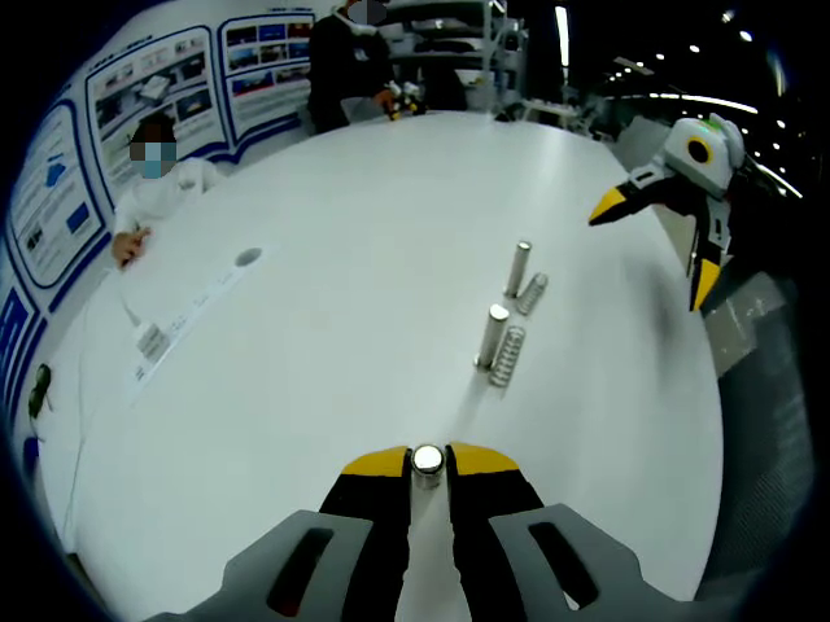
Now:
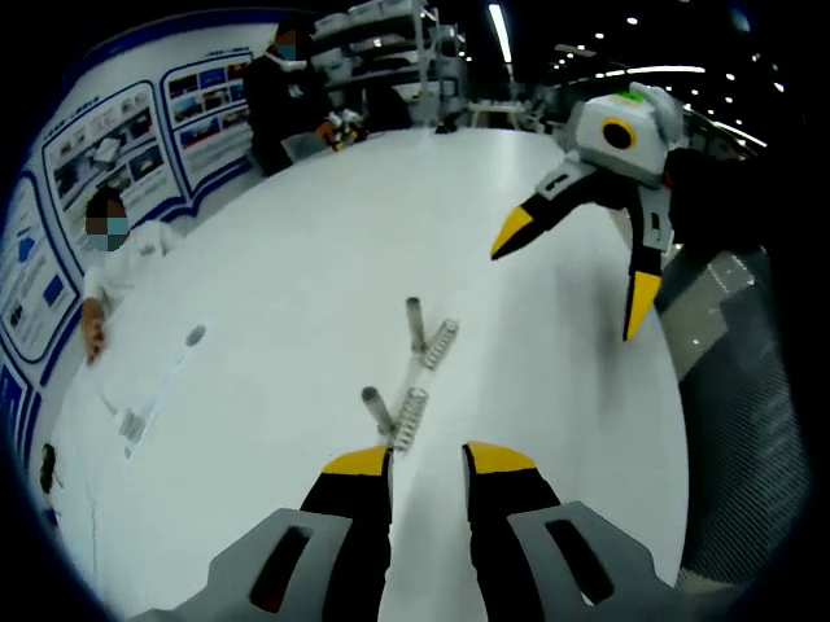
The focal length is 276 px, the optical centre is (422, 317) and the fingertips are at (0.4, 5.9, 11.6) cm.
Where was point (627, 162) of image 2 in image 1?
[701, 174]
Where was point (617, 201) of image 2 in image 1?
[683, 207]
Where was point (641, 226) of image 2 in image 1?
[707, 226]
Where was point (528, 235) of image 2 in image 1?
[619, 212]
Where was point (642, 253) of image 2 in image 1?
[707, 247]
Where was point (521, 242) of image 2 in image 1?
[614, 217]
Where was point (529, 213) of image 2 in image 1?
[623, 194]
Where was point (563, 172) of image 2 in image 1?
[649, 171]
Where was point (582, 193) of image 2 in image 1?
[658, 193]
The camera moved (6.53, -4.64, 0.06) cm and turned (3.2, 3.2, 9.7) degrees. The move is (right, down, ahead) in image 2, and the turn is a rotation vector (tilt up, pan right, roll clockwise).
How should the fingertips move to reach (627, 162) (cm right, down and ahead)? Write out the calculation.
In image 1: (701, 174)
Lens distortion: too large to triangulate
Depth ≈ 14.1 cm
Right of the camera ≈ 15.6 cm
Down from the camera ≈ -11.8 cm
From the fingertips = (right, down, depth) - fingertips = (15.6, -11.8, 14.1) - (0.4, 5.9, 11.6) = (15.2, -17.7, 2.5) cm
Between the fingers? no
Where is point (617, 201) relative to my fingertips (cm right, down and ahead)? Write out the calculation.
In image 1: (683, 207)
Lens distortion: too large to triangulate
Depth ≈ 19.8 cm
Right of the camera ≈ 18.8 cm
Down from the camera ≈ -11.2 cm
From the fingertips = (right, down, depth) - fingertips = (18.8, -11.2, 19.8) - (0.4, 5.9, 11.6) = (18.4, -17.1, 8.2) cm
Between the fingers? no
